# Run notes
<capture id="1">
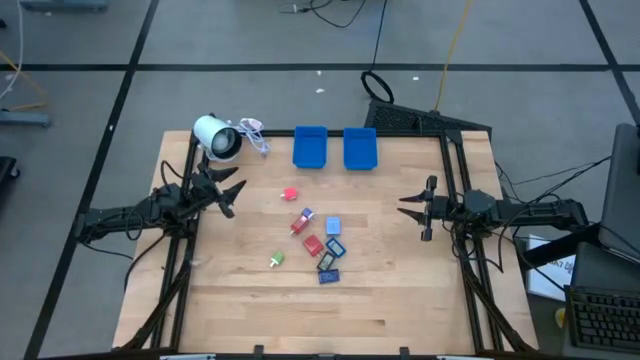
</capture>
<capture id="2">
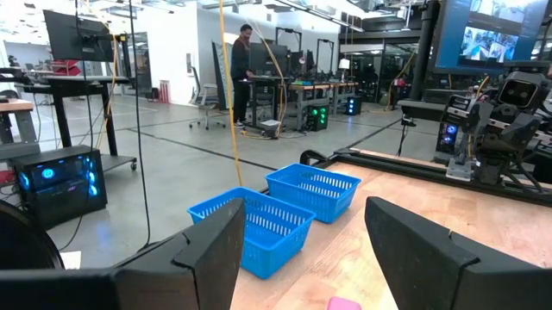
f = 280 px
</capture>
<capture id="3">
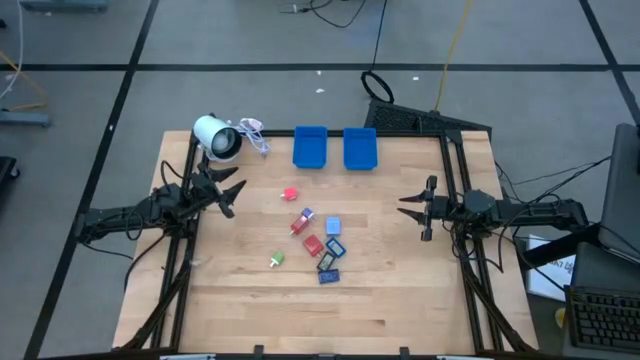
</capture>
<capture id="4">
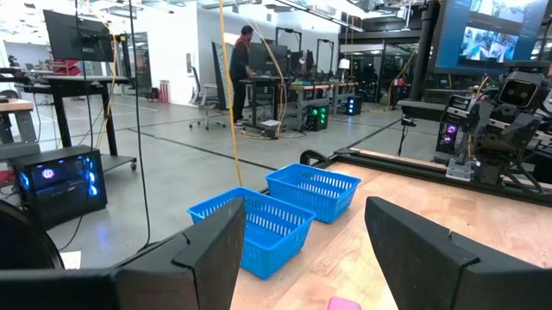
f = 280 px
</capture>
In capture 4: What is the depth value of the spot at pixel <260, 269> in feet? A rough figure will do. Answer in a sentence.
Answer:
The picture puts the spot at pixel <260, 269> at a depth of 1 ft.
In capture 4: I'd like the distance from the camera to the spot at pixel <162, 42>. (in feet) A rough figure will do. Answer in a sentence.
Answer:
By my estimate, the spot at pixel <162, 42> is 20 ft from the camera.
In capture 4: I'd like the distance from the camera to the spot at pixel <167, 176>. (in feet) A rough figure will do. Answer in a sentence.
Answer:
The estimated depth of the spot at pixel <167, 176> from the camera is 9 ft.
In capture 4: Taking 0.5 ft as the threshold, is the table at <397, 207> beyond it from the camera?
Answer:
No
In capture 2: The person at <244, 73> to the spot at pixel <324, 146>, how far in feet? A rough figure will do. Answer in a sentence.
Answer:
The real-world distance between the person at <244, 73> and the spot at pixel <324, 146> is approximately 6 ft.
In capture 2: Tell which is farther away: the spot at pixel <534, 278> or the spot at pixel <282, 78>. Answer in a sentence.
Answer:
Given the spot at pixel <534, 278> and the spot at pixel <282, 78>, the farther one from the lens is the spot at pixel <282, 78>.
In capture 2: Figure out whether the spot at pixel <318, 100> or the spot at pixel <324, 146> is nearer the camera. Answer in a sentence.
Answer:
Of the spot at pixel <324, 146> and the spot at pixel <318, 100>, the shallower in depth is the spot at pixel <324, 146>.
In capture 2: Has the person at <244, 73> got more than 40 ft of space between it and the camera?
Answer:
No
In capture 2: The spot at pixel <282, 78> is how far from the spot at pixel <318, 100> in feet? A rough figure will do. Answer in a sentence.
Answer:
The Euclidean distance from the spot at pixel <318, 100> to the spot at pixel <282, 78> measures 4 ft.
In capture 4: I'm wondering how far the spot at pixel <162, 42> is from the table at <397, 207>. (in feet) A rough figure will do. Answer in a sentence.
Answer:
Measured in 3D, the distance from the table at <397, 207> to the spot at pixel <162, 42> is 22 ft.
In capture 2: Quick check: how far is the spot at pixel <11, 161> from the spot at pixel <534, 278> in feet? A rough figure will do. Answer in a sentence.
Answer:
The spot at pixel <11, 161> and the spot at pixel <534, 278> sit about 9 ft from each other.
